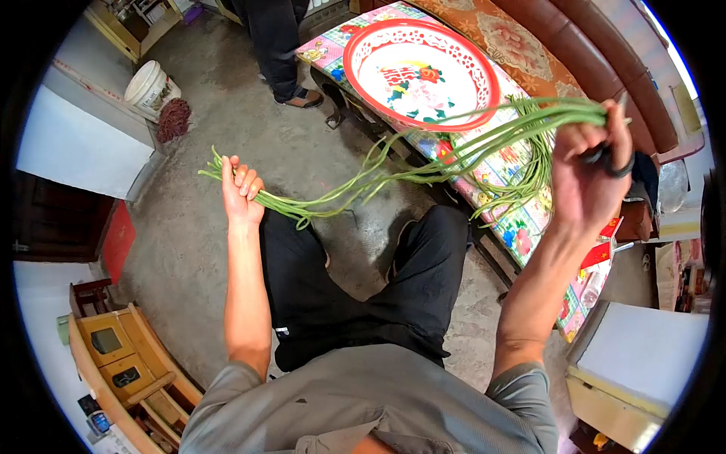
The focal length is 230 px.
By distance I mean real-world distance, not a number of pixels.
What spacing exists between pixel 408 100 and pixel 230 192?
0.442m

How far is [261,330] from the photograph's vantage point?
1.188ft

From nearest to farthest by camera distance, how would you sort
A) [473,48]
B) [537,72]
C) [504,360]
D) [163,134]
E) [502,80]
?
[504,360], [473,48], [502,80], [537,72], [163,134]

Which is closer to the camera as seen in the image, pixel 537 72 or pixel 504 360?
pixel 504 360

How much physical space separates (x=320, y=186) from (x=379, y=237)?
0.332 metres

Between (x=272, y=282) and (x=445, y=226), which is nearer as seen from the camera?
(x=272, y=282)

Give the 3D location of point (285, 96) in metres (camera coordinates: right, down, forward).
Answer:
(-0.367, -0.594, 0.886)

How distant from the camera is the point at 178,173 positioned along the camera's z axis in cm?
93.8

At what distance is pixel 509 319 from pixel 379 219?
0.756 m

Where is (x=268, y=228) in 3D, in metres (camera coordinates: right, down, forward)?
(-0.214, 0.000, 0.477)

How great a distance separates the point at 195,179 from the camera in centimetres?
95.1

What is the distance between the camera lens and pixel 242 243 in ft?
1.228

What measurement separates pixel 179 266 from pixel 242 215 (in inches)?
39.06

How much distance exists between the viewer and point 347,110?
842 millimetres

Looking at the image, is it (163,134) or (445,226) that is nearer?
(445,226)

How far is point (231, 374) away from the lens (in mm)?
242

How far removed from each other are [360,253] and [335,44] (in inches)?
31.51

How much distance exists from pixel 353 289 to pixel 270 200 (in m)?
0.676

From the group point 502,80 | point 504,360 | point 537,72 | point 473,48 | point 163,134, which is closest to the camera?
point 504,360

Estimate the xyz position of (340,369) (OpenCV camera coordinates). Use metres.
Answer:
(-0.041, 0.220, 0.312)

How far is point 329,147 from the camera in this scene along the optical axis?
39.40 inches

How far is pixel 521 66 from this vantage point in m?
0.676

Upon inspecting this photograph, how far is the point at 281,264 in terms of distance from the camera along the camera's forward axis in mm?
468
